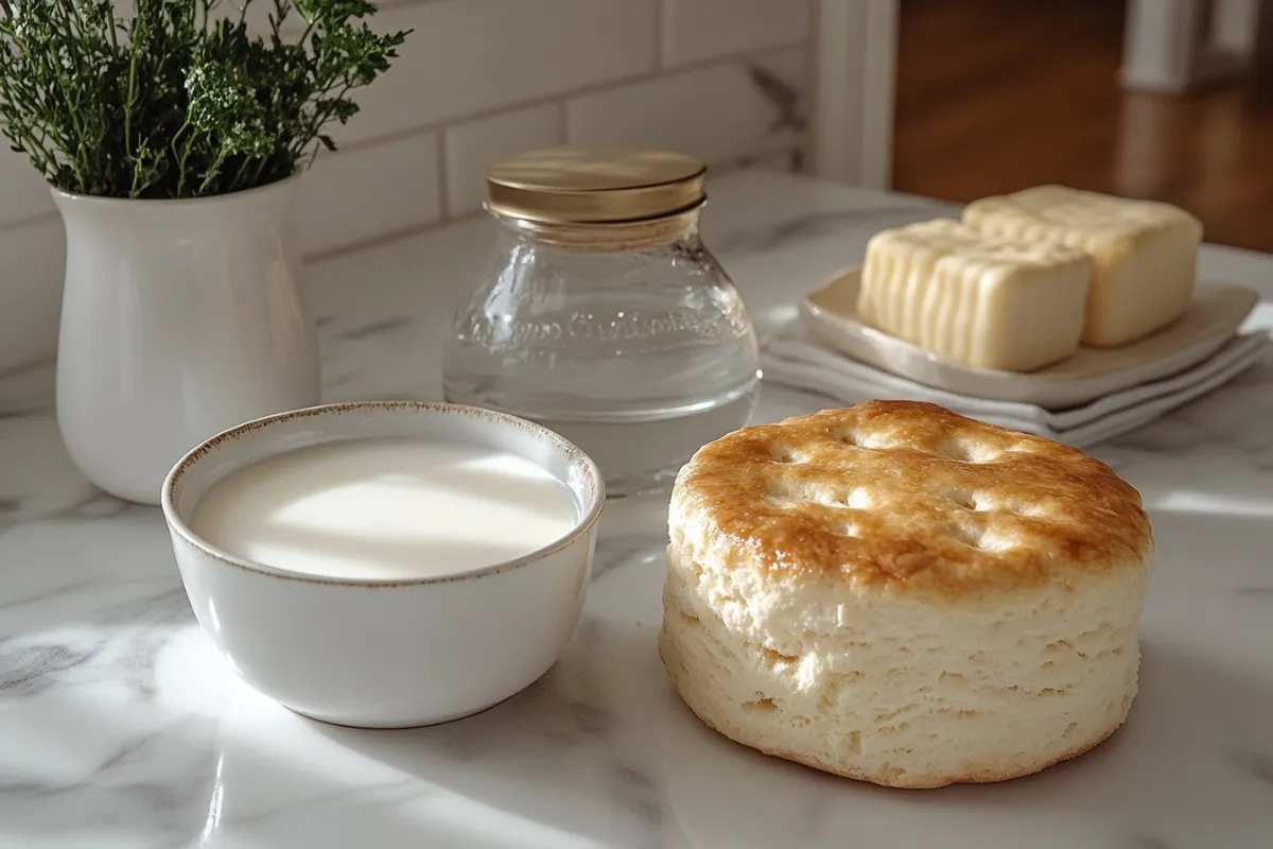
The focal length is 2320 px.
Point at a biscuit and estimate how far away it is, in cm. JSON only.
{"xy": [903, 595], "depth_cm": 47.7}
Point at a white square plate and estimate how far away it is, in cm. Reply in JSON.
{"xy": [1044, 382], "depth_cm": 65.9}
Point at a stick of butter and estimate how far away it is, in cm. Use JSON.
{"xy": [1114, 247], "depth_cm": 69.0}
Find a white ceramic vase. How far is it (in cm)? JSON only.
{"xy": [176, 327], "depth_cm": 59.1}
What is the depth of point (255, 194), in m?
0.593
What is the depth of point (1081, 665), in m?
0.493
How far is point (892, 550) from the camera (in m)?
0.485
